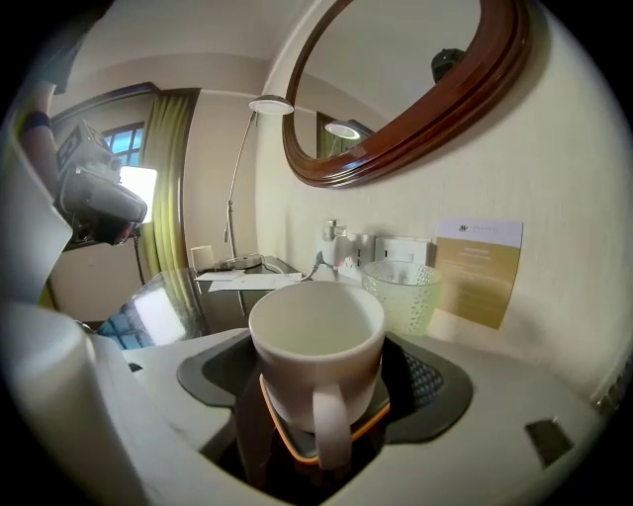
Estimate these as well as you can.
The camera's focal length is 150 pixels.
### camera distance: pixel x=211, y=213 less than pixel x=310, y=191? Reply YES or NO.
NO

### Give the depth of pixel x=417, y=166 relative to the camera. (in mm) Tell me briefly.
Seen from the camera, pixel x=417, y=166 lies at a depth of 166 millimetres.

### Compare the depth of pixel x=194, y=285 and pixel x=418, y=224; which is closer to the camera? Tell me briefly.
Measured from the camera, the closer of pixel x=194, y=285 and pixel x=418, y=224 is pixel x=418, y=224.

### How distant is pixel x=194, y=285 from pixel x=310, y=191 (mm)? Tell me briefly.
The distance separating pixel x=310, y=191 and pixel x=194, y=285 is roughly 454 millimetres.

### Let me check the distance from pixel x=211, y=213 to pixel x=418, y=224. (in mm) Tell me briefly.
The estimated distance from pixel x=418, y=224 to pixel x=211, y=213 is 1327 millimetres.

